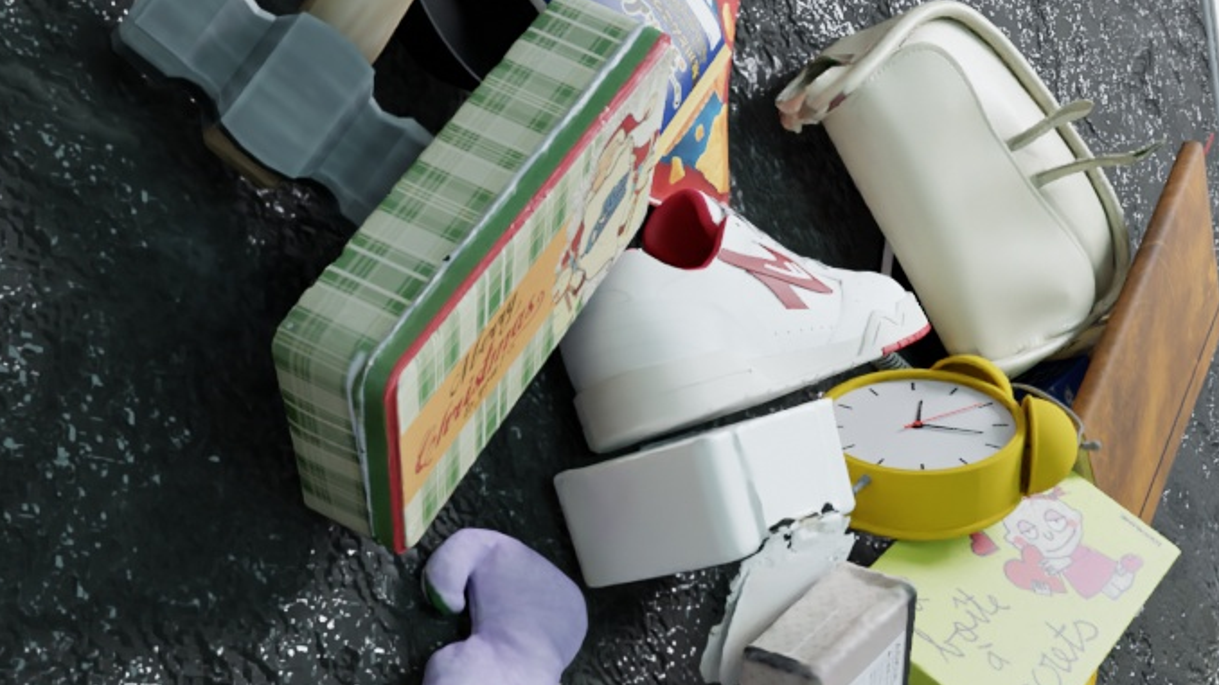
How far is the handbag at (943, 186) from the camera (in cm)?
92.8
